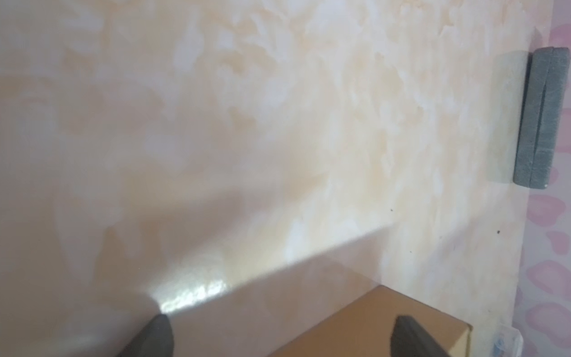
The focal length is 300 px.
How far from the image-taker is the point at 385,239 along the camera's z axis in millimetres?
194

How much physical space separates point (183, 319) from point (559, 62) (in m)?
0.47

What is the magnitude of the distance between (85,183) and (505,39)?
0.38m

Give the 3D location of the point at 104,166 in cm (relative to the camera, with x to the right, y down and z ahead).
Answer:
(-4.9, -0.3, 8.1)

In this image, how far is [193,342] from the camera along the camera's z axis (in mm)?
110

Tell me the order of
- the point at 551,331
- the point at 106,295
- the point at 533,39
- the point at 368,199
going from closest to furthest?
the point at 106,295, the point at 368,199, the point at 533,39, the point at 551,331

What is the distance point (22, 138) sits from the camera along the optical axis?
0.226ft

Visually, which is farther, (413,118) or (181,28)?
(413,118)

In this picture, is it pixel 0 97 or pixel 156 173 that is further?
pixel 156 173

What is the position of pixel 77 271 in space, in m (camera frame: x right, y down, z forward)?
(-0.056, 0.023, 0.082)

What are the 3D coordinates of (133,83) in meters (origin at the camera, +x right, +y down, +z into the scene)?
(-0.043, -0.025, 0.082)

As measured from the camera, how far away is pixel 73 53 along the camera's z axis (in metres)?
0.07

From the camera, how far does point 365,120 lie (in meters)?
0.16

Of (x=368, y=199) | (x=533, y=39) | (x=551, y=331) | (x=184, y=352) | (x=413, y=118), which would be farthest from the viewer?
(x=551, y=331)

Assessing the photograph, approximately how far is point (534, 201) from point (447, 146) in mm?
433

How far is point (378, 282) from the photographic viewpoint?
197 mm

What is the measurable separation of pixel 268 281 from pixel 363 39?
116 millimetres

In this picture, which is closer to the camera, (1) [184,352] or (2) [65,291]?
(2) [65,291]

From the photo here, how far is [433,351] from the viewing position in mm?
78

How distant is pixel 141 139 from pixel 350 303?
14.1 centimetres

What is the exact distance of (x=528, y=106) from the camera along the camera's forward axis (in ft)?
1.24

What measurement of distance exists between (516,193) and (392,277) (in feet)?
1.11

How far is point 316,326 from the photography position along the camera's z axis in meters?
0.16
